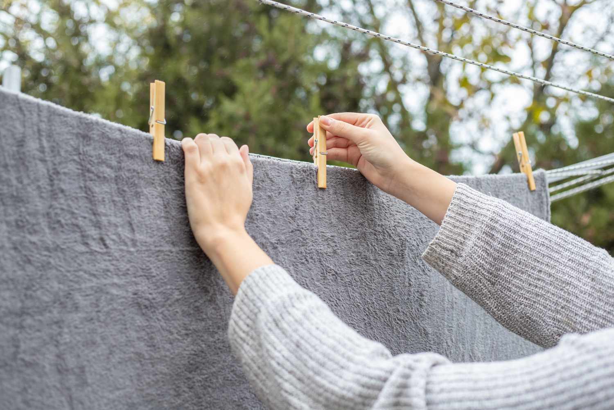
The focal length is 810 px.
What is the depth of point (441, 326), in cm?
106.0
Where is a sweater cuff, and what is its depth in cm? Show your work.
Location: (461, 230)
Opposite edges: (438, 270), (481, 193)
Apparent span = sqrt((481 - 438)^2 + (270 - 193)^2) = 88 px
Actual span ≈ 10.5 cm
Distance = focal length * actual span / apparent span = 810 * 10.5 / 88 = 96.6 cm
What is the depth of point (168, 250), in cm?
81.0
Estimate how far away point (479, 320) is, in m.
1.132
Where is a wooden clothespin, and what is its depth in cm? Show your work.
Location: (157, 118)
Opposite edges: (156, 80), (158, 160)
Apparent span = sqrt((158 - 156)^2 + (160 - 80)^2) = 80 px
Actual span ≈ 8.0 cm
Distance = focal length * actual span / apparent span = 810 * 8.0 / 80 = 81.0 cm
